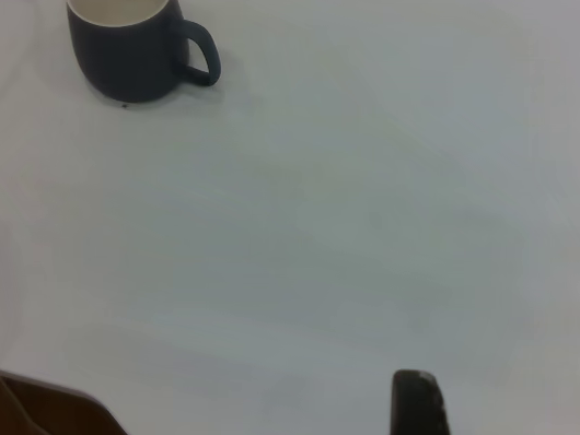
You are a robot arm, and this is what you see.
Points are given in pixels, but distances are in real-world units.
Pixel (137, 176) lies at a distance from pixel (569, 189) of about 0.353 m.
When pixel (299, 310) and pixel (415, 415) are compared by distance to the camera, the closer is pixel (415, 415).
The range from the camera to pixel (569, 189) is 0.546 m.
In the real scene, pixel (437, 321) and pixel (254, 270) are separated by 0.141 m, point to point.
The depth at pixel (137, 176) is 0.543 m.
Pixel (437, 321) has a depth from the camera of 0.485 m.
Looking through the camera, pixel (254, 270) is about 0.503 m away.
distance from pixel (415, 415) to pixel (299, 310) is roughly 0.385 m
